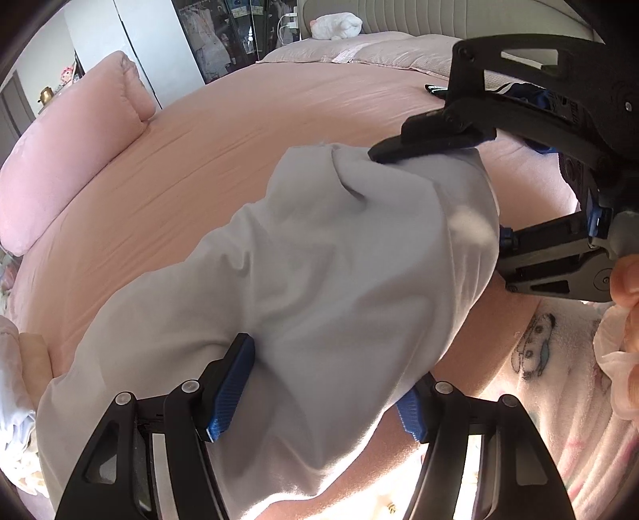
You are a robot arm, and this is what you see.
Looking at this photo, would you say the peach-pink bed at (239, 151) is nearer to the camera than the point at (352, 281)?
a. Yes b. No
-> b. No
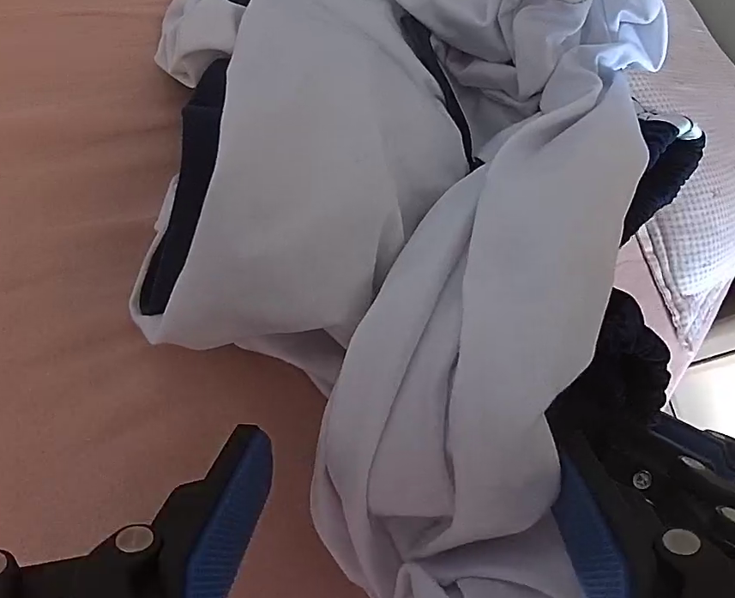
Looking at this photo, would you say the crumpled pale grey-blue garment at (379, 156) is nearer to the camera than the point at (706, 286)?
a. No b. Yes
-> b. Yes
